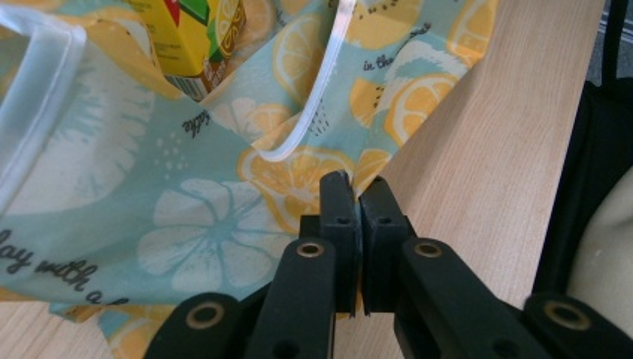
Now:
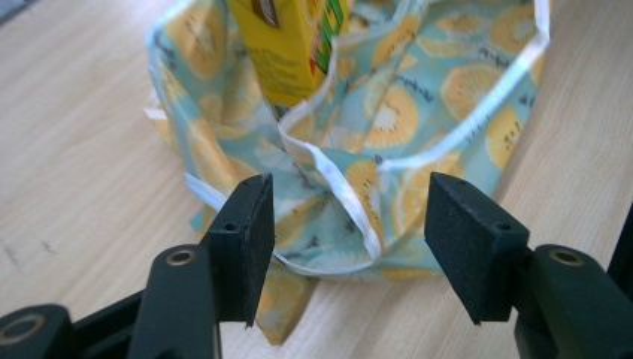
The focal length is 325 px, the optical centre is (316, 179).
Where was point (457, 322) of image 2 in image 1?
hidden
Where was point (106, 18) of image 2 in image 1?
out of view
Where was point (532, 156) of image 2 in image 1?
[464, 122]
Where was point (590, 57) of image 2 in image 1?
[517, 3]
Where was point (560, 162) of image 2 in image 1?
[493, 127]
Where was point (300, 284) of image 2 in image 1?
hidden
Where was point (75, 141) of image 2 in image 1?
out of view
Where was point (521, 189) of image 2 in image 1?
[455, 163]
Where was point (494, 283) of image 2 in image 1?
on the gripper
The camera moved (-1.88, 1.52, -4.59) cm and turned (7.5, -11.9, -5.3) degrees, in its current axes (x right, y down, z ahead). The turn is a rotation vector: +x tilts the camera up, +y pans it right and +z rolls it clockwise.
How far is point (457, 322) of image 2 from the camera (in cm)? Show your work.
In image 1: hidden, so can't triangulate
Depth ≈ 17.1 cm
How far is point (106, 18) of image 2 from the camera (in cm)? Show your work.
In image 1: out of view, so can't triangulate
Depth ≈ 35.0 cm
